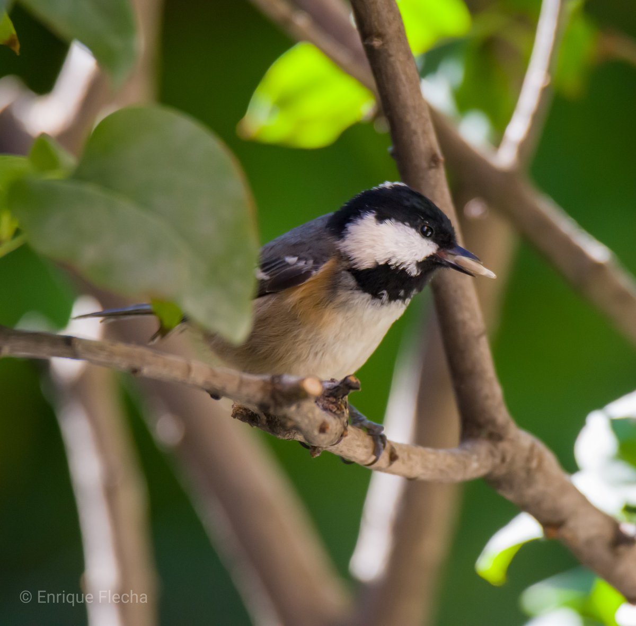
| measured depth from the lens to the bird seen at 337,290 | 21 centimetres |
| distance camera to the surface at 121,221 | 12 centimetres |
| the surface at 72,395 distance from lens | 29 centimetres |
